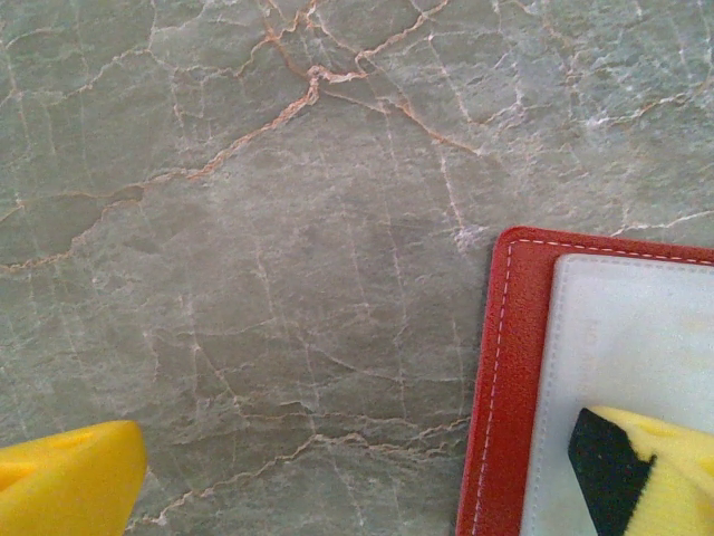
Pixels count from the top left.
the spot at pixel (392, 426) z distance from camera:
10.8 centimetres
range to the spot at pixel (395, 251):
10.7 centimetres
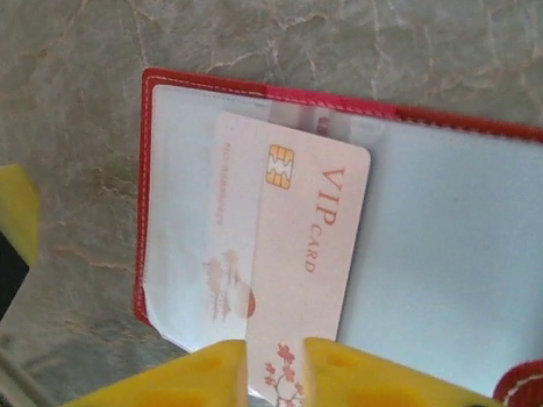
the spot at pixel (399, 237) z distance from camera:
12.0 centimetres
range to the spot at pixel (427, 225):
11.4 centimetres
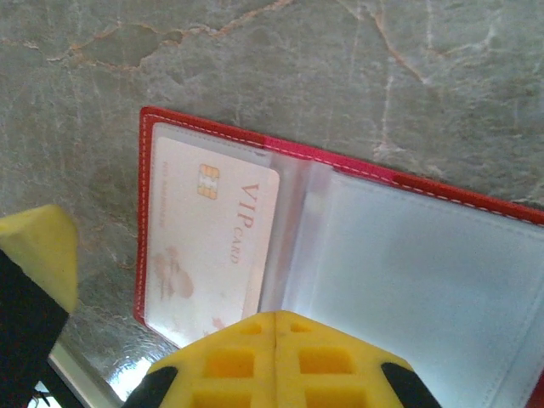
the spot at pixel (168, 367) z distance from camera:
6.3 centimetres
range to the spot at pixel (263, 391):
5.6 centimetres
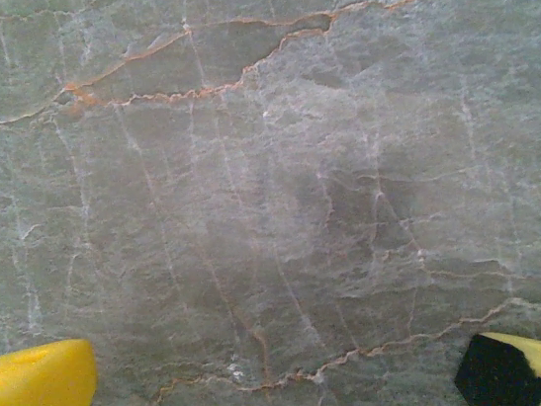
the spot at pixel (104, 71) z distance from camera:
10.6 centimetres
range to the spot at pixel (418, 184):
9.1 centimetres
